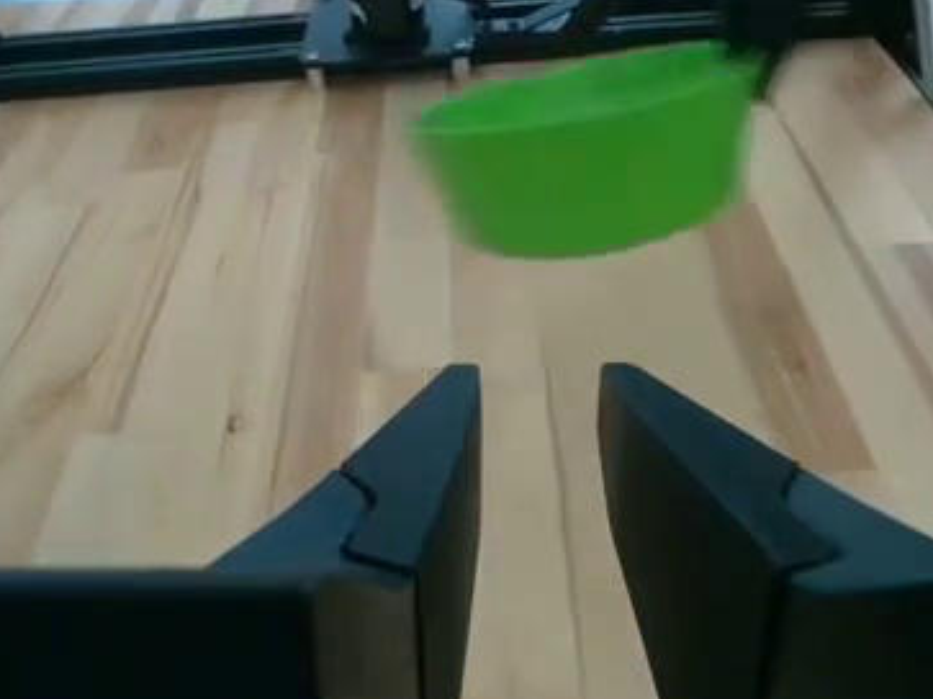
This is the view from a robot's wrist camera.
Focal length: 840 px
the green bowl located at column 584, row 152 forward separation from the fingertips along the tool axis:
0.125 meters
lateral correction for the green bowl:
right
